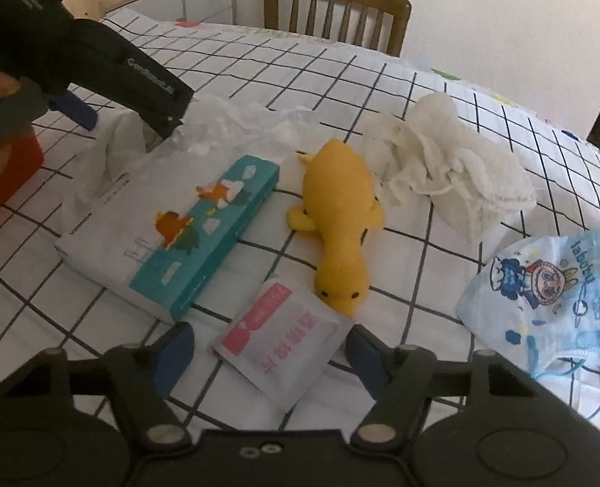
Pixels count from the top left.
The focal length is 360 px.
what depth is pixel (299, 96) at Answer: 12.4 inches
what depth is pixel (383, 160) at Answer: 8.9 inches
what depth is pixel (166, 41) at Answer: 16.0 inches
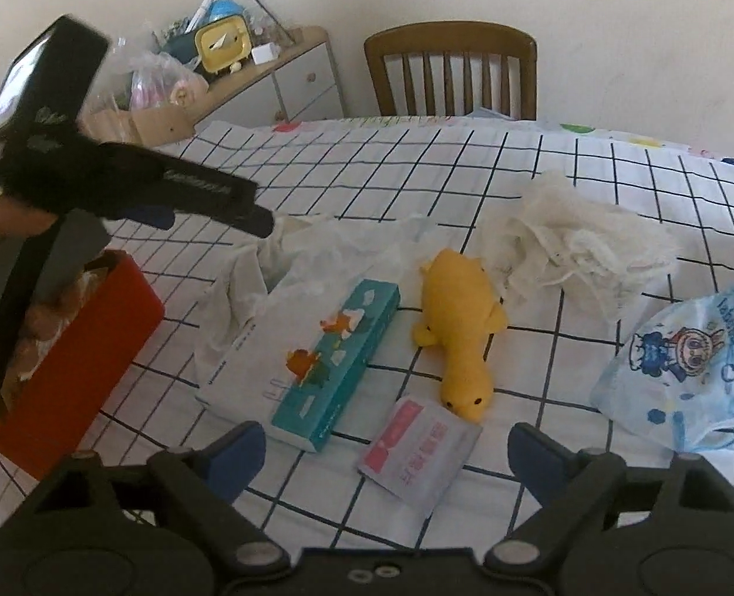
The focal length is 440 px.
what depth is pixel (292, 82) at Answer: 38.0 inches
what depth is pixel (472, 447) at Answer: 7.4 inches
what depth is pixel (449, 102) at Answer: 41.4 inches
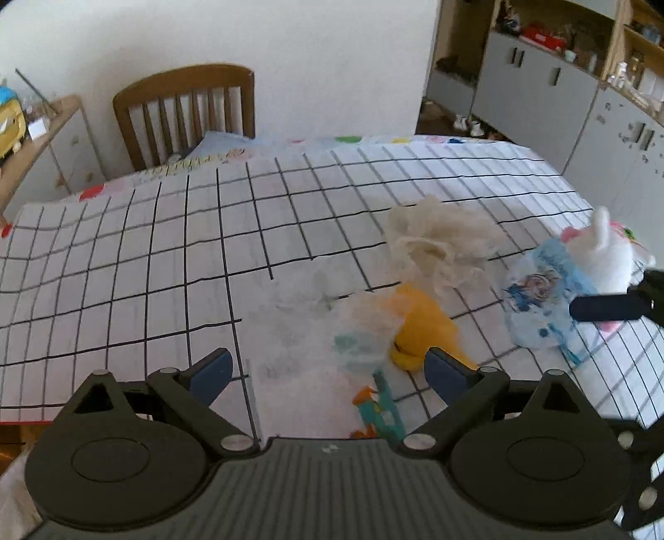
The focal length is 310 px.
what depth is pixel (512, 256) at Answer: 11.7 inches
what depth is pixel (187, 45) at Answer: 26.7 inches
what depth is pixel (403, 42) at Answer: 35.7 inches
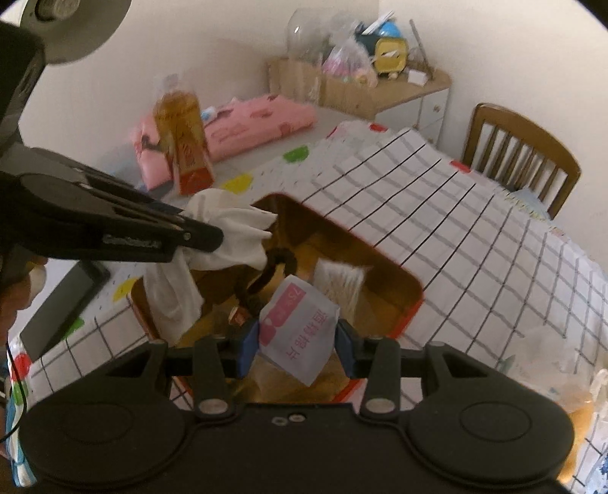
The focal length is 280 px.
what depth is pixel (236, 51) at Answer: 22.7 inches
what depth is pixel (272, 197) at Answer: 11.3 inches
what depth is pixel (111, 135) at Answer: 19.3 inches
